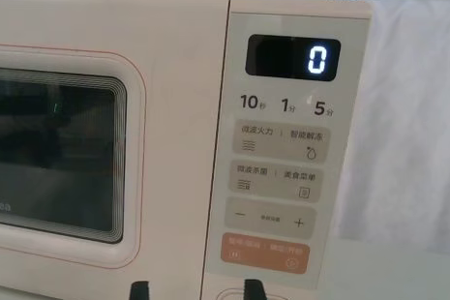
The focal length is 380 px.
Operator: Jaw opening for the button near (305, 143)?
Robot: 2.2cm
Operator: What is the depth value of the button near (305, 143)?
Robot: 23.7cm
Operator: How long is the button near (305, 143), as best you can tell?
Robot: 5.8cm
